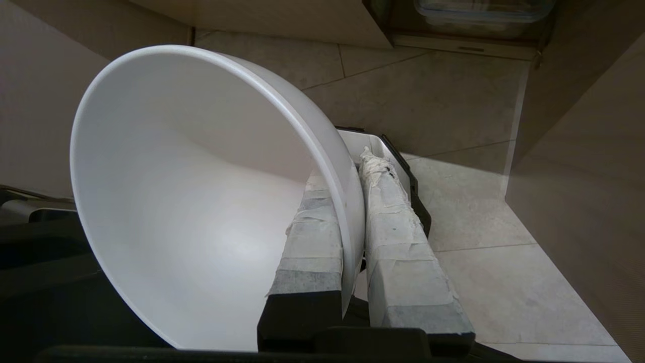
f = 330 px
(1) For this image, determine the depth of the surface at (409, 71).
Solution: 43.7 inches.
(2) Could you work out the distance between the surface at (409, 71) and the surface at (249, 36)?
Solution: 26.5 inches.
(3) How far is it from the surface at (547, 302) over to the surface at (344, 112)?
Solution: 36.9 inches.
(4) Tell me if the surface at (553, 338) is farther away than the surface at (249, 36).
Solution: No.
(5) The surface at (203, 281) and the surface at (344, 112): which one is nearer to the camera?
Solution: The surface at (203, 281).
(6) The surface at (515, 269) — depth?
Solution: 42.2 inches.
